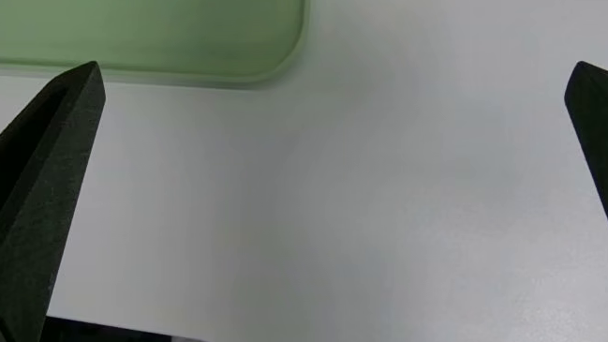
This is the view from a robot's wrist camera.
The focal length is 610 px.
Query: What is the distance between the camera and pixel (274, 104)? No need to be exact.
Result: Around 13 in.
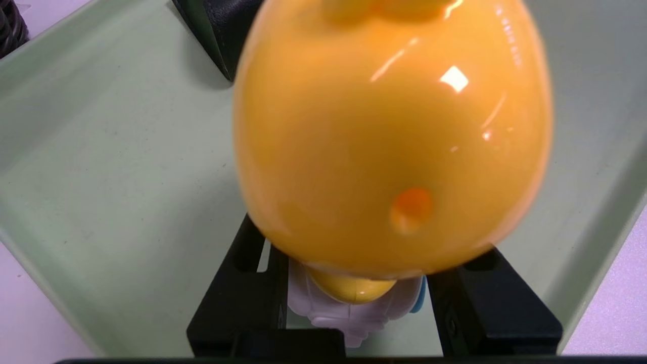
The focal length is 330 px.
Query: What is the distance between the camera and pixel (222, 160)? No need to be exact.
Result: Around 6 in.
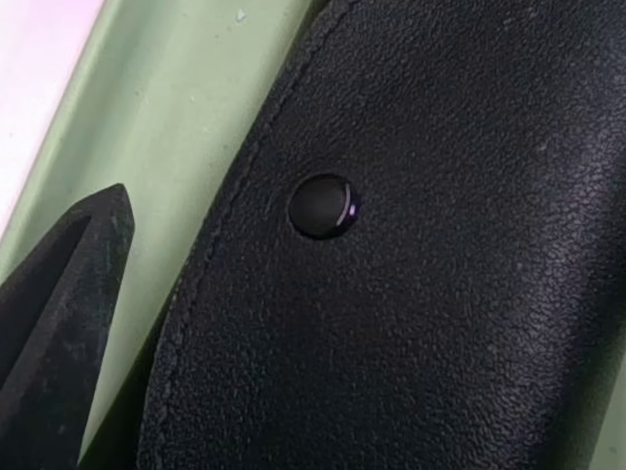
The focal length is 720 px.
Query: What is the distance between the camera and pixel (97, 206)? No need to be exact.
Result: Around 4 in.
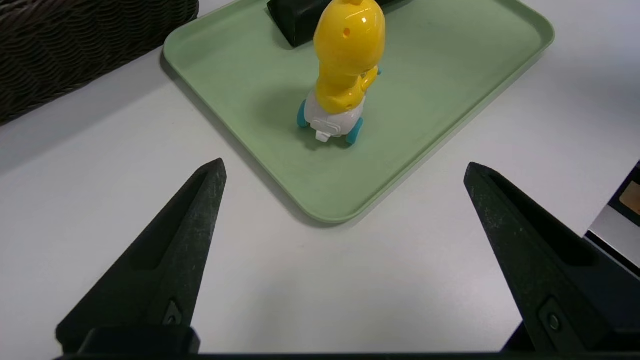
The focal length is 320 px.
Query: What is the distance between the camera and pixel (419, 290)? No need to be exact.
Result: Around 10 in.
